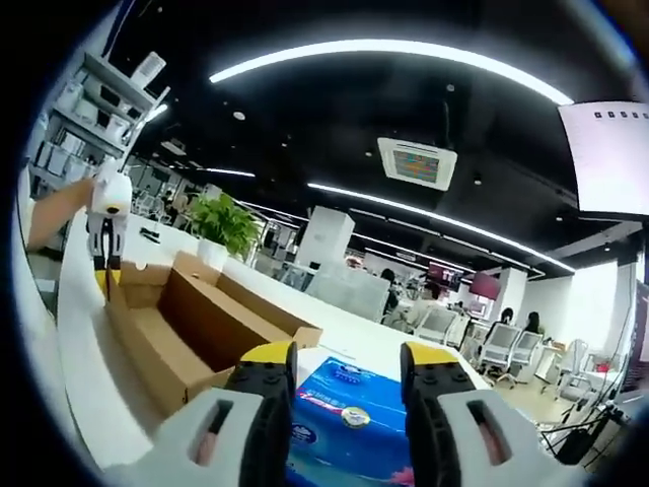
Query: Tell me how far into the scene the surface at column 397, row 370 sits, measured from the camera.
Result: 0.499 meters.
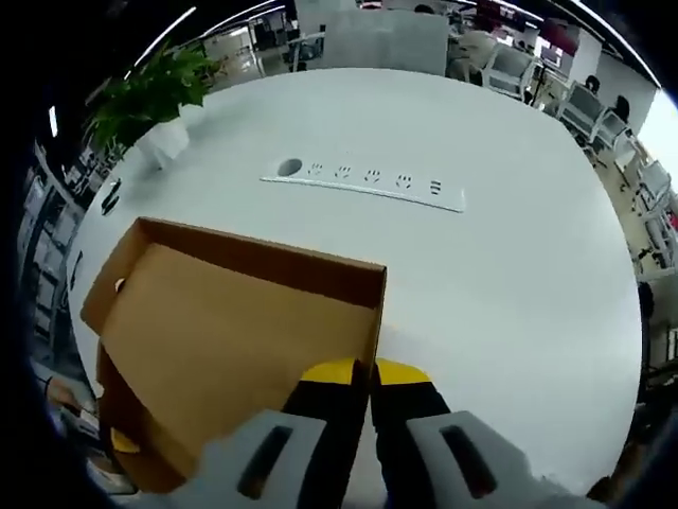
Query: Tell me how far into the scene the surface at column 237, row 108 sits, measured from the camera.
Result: 0.328 meters.
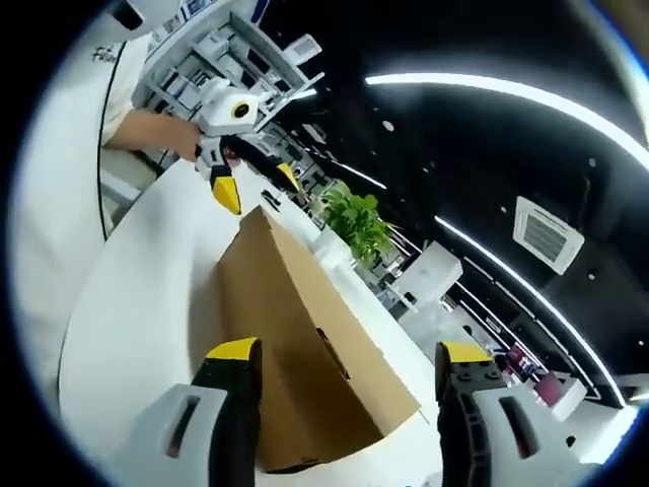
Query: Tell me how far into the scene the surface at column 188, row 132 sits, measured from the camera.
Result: 0.211 meters.
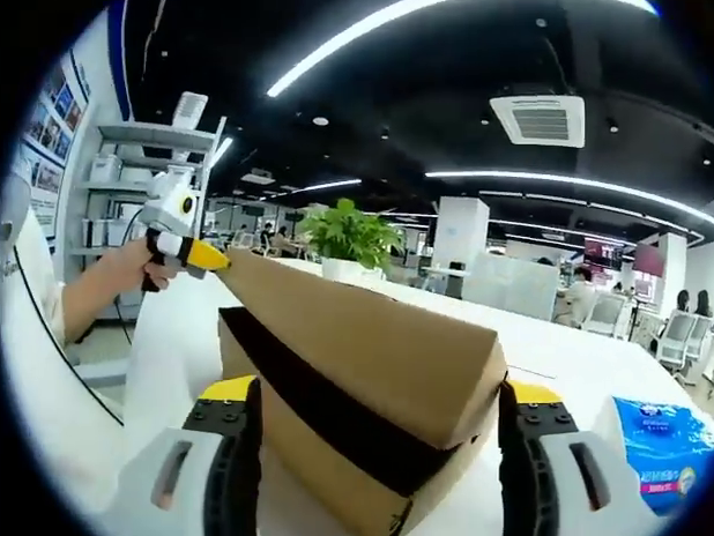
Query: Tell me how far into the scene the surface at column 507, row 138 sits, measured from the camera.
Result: 2.401 meters.
